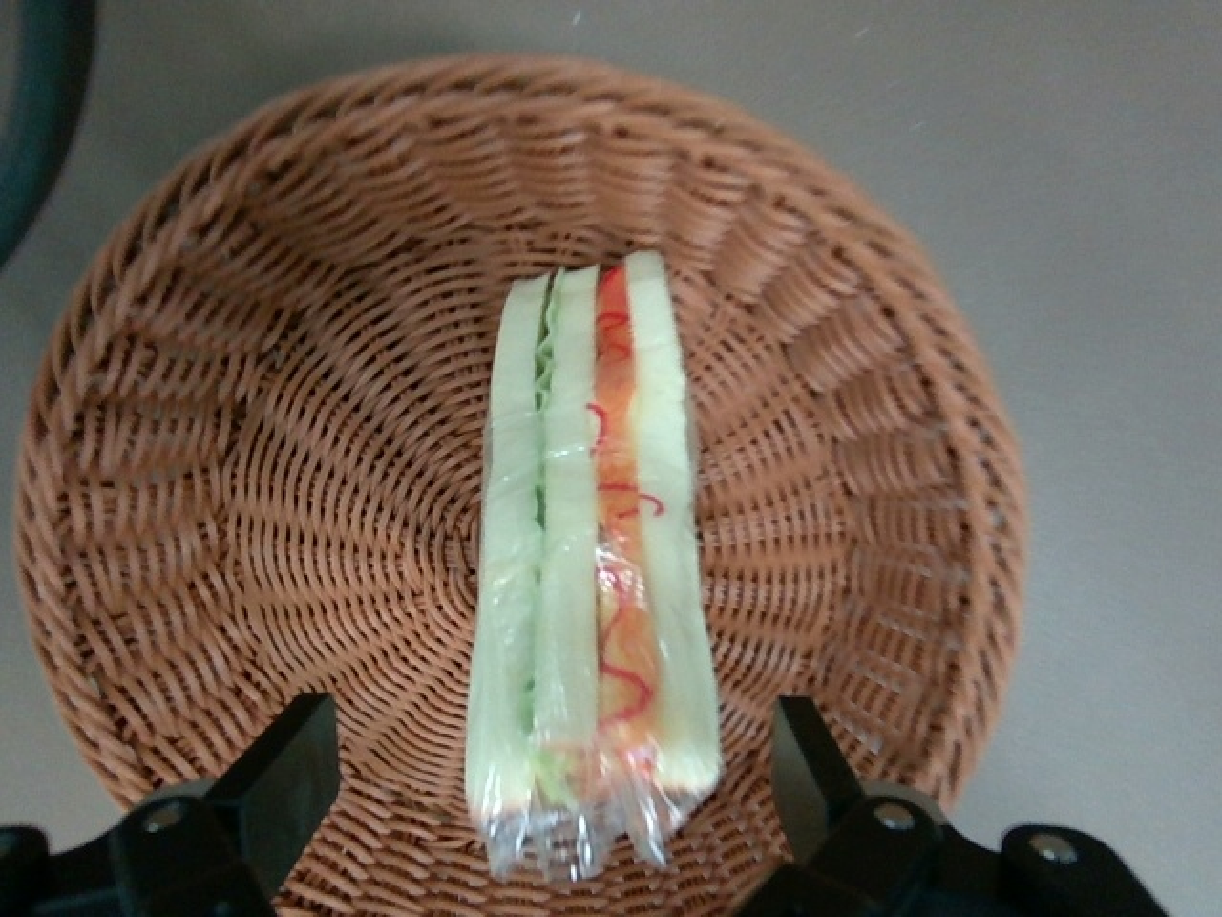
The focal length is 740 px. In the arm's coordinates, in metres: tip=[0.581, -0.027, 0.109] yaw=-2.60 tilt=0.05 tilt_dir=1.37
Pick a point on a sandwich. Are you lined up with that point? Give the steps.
Sandwich: pixel (589, 574)
Spot straight below the gripper: (561, 705)
Offset right in the image ≈ 0.007 m
Offset up in the image ≈ 0.032 m
Image right, in the arm's axes = (cos(yaw), sin(yaw)) = (cos(-2.60), sin(-2.60)) = (-0.857, -0.516)
Image up, in the arm's axes = (-sin(yaw), cos(yaw)) = (0.516, -0.857)
Move = offset right * image right + offset up * image up = 0.007 * (-0.857, -0.516) + 0.032 * (0.516, -0.857) = (0.011, -0.031) m
New position = tip + move = (0.581, -0.027) + (0.011, -0.031) = (0.592, -0.058) m
Length of the move = sqrt(0.011^2 + (-0.031)^2) = 0.033 m
Lined up (within 0.02 m)? 0.033 >= 0.02, so no
